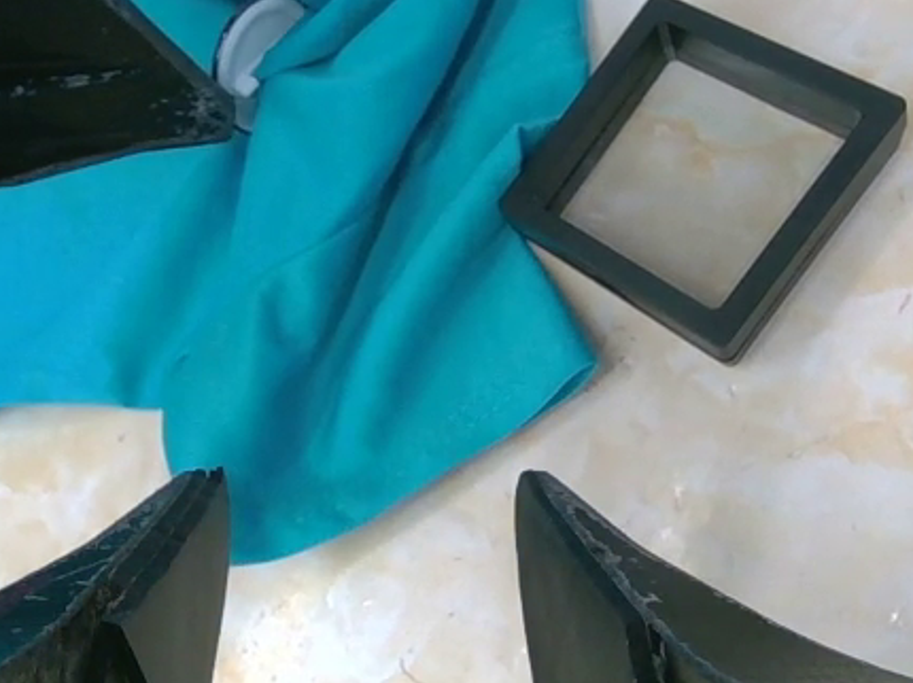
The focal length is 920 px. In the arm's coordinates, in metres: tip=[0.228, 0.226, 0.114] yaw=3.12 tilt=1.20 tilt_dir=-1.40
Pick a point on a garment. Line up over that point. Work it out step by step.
Garment: pixel (279, 283)
Spot straight below the gripper: (546, 541)
Error right in the picture ≈ -0.063 m
Error up in the picture ≈ 0.070 m
Picture right, in the arm's axes = (cos(yaw), sin(yaw)) = (cos(3.12), sin(3.12)) = (-1.000, 0.022)
Picture up, in the arm's axes = (-sin(yaw), cos(yaw)) = (-0.022, -1.000)
Move = error right × picture right + error up × picture up = -0.063 × (-1.000, 0.022) + 0.070 × (-0.022, -1.000) = (0.061, -0.071) m
Target = tip + move = (0.228, 0.226) + (0.061, -0.071) = (0.289, 0.155) m
Distance to move = √(0.061² + (-0.071)²) = 0.094 m
Lined up to begin with (within 0.02 m)? 0.094 ≥ 0.02, so no
